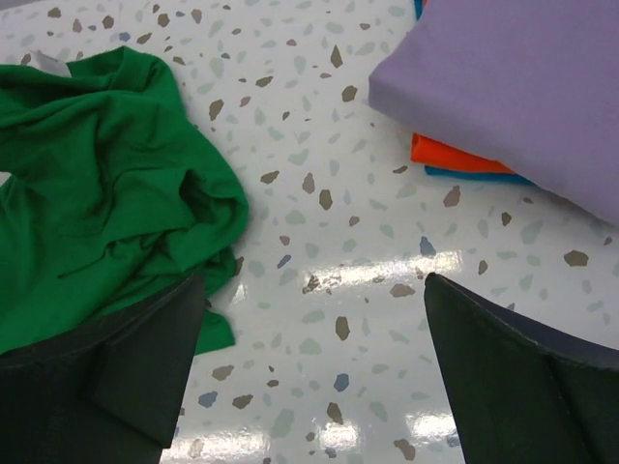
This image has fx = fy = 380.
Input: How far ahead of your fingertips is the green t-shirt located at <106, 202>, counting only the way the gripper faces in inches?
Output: Roughly 6.4 inches ahead of the tips.
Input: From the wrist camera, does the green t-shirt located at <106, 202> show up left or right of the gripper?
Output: Left.
